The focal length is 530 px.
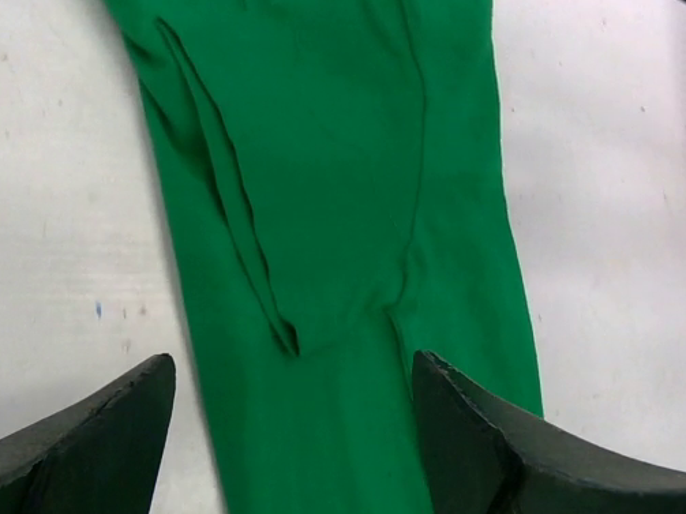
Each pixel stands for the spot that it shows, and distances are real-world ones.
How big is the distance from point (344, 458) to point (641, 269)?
320 millimetres

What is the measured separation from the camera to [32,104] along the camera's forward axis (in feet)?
0.71

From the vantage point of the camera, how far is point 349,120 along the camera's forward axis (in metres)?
0.29

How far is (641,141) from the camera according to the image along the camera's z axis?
0.47m

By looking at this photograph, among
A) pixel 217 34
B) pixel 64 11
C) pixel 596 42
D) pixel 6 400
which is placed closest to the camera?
pixel 6 400

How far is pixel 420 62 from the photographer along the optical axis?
320 mm

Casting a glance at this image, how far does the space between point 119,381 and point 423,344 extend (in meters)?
0.20

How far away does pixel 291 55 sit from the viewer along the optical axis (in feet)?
0.90

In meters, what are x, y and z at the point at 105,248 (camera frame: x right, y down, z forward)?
(-0.101, -0.003, 0.223)

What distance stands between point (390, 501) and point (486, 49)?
0.917 feet

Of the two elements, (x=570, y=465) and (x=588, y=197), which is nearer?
(x=570, y=465)

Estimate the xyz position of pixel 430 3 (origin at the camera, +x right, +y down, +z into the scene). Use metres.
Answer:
(0.053, -0.154, 0.329)

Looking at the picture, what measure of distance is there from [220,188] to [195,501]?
14.0cm

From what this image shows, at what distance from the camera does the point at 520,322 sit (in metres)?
0.34

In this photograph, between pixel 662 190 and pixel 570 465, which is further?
pixel 662 190

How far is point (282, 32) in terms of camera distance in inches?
10.86

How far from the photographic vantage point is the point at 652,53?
0.51 m

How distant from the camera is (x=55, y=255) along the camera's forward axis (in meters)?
0.21

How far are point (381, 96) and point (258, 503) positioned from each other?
0.732ft

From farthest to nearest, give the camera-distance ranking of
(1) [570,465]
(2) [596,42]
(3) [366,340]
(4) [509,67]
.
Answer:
(2) [596,42] → (4) [509,67] → (3) [366,340] → (1) [570,465]

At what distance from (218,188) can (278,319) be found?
0.221 ft

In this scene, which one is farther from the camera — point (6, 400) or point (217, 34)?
point (217, 34)

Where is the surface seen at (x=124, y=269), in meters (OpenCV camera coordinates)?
(-0.094, 0.005, 0.226)
